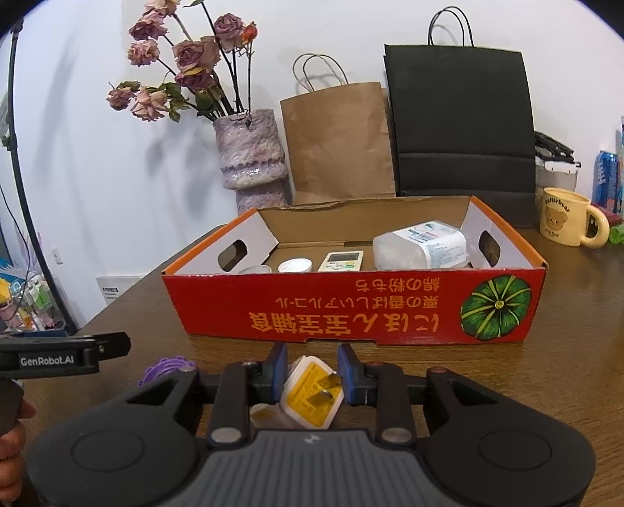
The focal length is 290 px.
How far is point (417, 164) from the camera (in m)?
0.430
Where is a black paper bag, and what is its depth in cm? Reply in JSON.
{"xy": [460, 121], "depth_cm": 37.4}
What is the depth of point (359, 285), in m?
0.202
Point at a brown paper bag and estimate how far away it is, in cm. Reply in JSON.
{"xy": [337, 140], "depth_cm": 49.0}
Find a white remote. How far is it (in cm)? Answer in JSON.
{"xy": [341, 261], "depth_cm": 34.0}
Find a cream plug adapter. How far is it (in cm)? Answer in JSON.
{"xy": [312, 394], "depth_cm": 10.9}
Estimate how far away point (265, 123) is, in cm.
48.0
